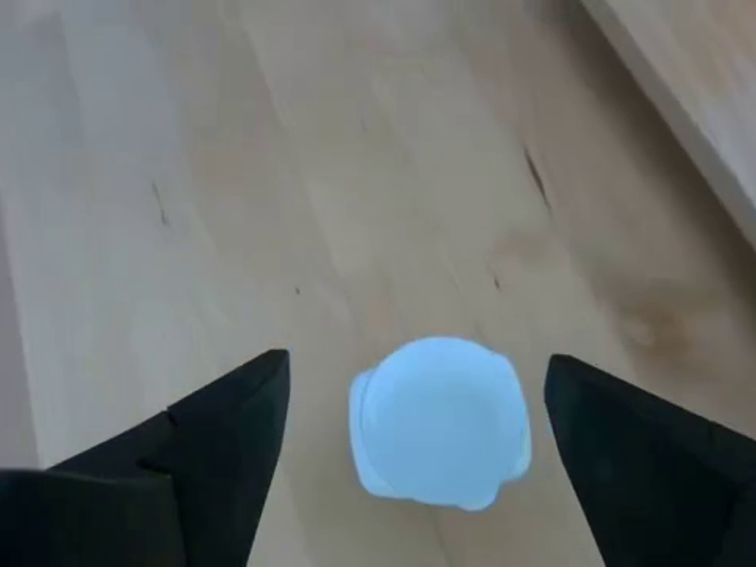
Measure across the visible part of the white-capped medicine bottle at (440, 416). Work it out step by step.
Actual size ≈ 3.9 cm
Edges: (440, 336), (440, 506)
Size in pixels = 506 - 336 = 170 px
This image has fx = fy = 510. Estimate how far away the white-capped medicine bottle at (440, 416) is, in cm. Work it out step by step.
Depth = focal length · actual size / size in pixels = 510 · 3.9 / 170 = 11.7 cm
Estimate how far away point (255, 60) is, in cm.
26.2
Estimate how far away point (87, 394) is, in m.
0.216
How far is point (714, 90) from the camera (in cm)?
18.7
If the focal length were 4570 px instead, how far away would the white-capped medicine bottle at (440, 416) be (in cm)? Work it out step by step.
Depth = focal length · actual size / size in pixels = 4570 · 3.9 / 170 = 104.8 cm
